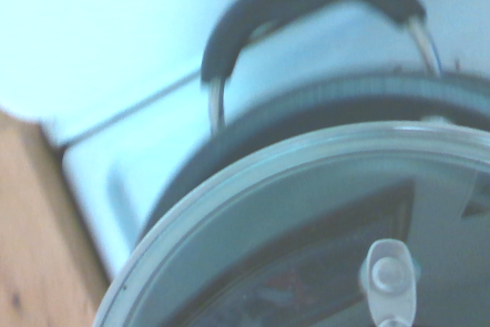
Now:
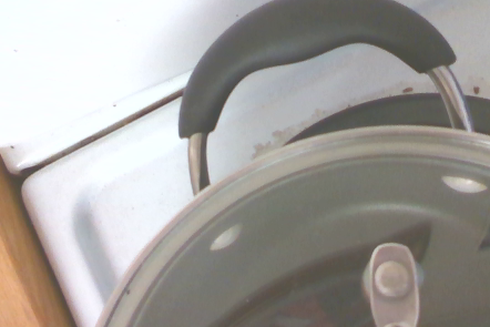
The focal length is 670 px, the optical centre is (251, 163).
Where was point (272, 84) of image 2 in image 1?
[278, 63]
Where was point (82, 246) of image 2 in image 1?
[115, 208]
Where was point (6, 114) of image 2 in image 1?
[50, 88]
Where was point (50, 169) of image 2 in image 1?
[87, 142]
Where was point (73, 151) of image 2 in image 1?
[106, 127]
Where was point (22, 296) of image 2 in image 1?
[63, 250]
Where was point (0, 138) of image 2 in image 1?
[45, 111]
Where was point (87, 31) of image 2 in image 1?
[119, 12]
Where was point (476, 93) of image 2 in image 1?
[457, 68]
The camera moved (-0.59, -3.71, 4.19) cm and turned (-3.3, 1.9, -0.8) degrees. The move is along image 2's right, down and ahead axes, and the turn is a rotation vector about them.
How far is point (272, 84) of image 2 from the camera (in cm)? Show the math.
Same point in image 1: (278, 63)
Lens distortion: small
With the camera's turn undone = (278, 63) rotated by (3.3, -1.9, 0.8) degrees = (258, 23)
Disparity in y = 23 − 84 = -61 px
Pixels from centre = 23 − 163 = -140 px
Depth = (focal length × move down − pixels from centre × move ahead) ÷ disparity = (670 × (-3.71) − (-140) × 4.19) ÷ (-61) = (-2485.7 − (-586.6)) ÷ (-61) = -1899.1 ÷ (-61) = 31.1 cm
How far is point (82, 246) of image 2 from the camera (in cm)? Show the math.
Same point in image 1: (115, 208)
Lens distortion: small
With the camera's turn undone = (115, 208) rotated by (3.3, -1.9, 0.8) degrees = (92, 167)
Disparity in y = 167 − 246 = -79 px
Pixels from centre = 167 − 163 = 4 px
Depth = (focal length × move down − pixels from centre × move ahead) ÷ disparity = (670 × (-3.71) − 4 × 4.19) ÷ (-79) = (-2485.7 − 16.76) ÷ (-79) = -2502.46 ÷ (-79) = 31.7 cm
